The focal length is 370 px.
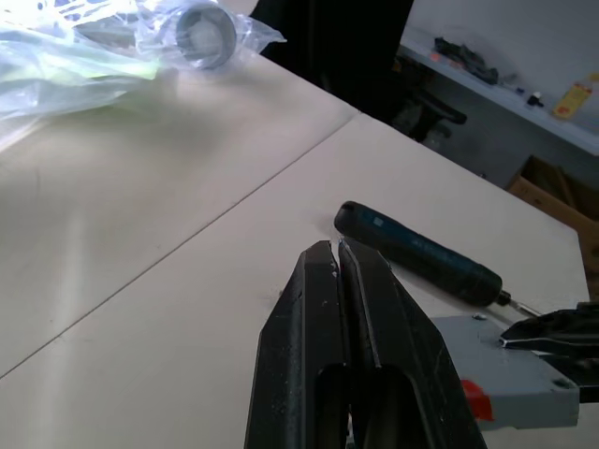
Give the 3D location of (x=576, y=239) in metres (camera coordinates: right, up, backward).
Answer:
(0.380, -0.023, -0.501)

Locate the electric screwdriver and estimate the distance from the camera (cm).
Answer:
[421,254], 35.3 cm

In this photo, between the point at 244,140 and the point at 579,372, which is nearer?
the point at 579,372

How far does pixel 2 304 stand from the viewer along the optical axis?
0.227m

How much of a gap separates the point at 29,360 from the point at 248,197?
8.78 inches

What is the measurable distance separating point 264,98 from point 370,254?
391 mm

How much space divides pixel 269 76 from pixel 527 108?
1043 millimetres

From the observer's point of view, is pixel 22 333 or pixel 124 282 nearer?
pixel 22 333

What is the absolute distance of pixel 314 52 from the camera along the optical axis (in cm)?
83.4

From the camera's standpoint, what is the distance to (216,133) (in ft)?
1.409

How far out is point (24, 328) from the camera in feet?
0.725

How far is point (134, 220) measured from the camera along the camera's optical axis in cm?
30.7

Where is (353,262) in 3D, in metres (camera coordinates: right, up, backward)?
(0.011, -0.008, -0.079)

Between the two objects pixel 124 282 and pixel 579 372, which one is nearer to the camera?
pixel 579 372

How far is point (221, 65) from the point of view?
0.369 meters

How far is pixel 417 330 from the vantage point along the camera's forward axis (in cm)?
6.5

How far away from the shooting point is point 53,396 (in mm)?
202

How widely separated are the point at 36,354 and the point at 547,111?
146.0 centimetres
